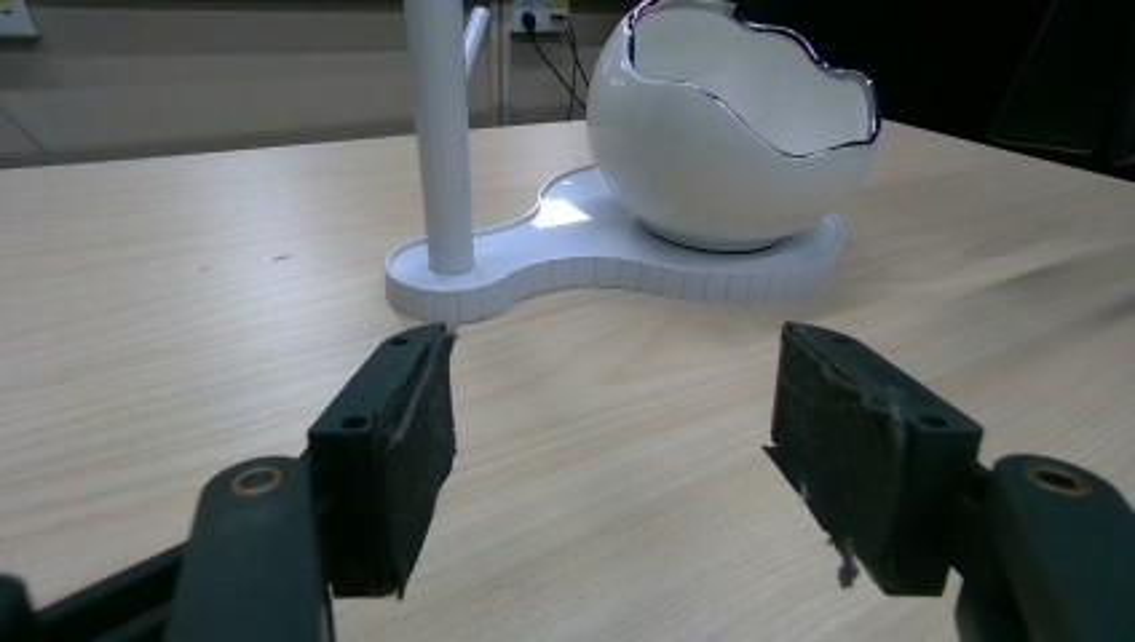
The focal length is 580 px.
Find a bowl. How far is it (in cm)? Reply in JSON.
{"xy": [734, 127], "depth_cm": 21.9}
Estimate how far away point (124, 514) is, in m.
0.149
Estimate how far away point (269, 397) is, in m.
0.192
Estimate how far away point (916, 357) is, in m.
0.233
